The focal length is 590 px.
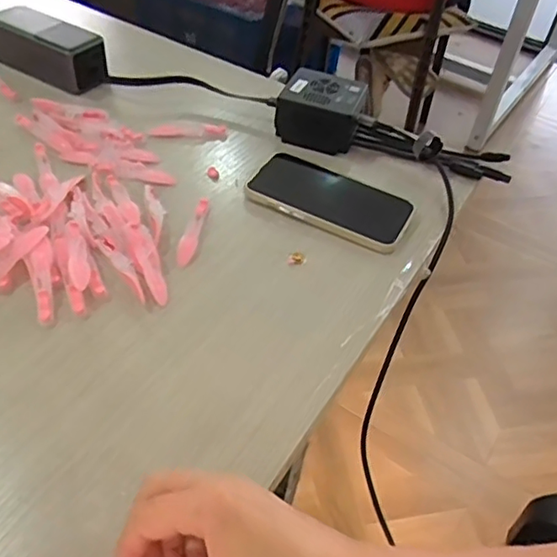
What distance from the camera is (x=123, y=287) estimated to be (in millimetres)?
443

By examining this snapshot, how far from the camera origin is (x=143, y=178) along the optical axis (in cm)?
53.5

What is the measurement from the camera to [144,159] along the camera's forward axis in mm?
555

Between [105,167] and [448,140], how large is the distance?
5.525 ft

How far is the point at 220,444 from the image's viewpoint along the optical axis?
1.203 ft

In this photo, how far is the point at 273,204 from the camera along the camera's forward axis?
0.518m

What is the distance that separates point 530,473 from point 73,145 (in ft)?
3.512

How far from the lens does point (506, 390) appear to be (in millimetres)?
1306

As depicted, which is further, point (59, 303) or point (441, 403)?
point (441, 403)

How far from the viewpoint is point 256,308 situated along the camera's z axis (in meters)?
0.452

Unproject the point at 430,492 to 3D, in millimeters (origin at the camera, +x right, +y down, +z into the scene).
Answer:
(293, 412, 1138)

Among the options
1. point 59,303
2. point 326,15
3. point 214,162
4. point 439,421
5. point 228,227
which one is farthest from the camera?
point 326,15

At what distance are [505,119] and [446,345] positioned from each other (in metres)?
1.110

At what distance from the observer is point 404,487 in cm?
114.2

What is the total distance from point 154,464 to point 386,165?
371mm

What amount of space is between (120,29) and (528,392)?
3.621 ft

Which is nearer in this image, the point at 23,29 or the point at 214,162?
the point at 214,162

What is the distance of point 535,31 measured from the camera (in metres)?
2.513

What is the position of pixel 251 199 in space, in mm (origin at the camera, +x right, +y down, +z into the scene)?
(-24, -70, 527)

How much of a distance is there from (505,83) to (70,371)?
210.1cm

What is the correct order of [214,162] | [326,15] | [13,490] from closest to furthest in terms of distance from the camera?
[13,490] → [214,162] → [326,15]

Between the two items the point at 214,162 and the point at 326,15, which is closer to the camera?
the point at 214,162

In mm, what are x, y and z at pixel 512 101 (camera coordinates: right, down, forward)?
(846, -639, 2107)
